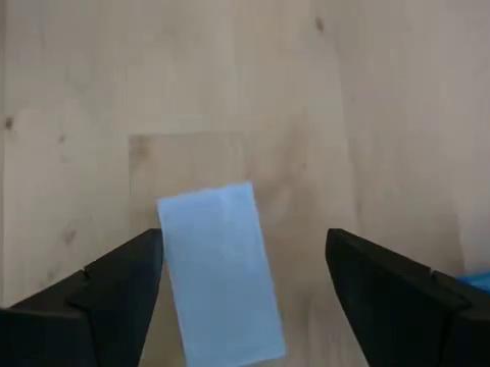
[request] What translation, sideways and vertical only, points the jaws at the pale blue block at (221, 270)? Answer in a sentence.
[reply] Move 0.7 cm to the left and 1.1 cm down.
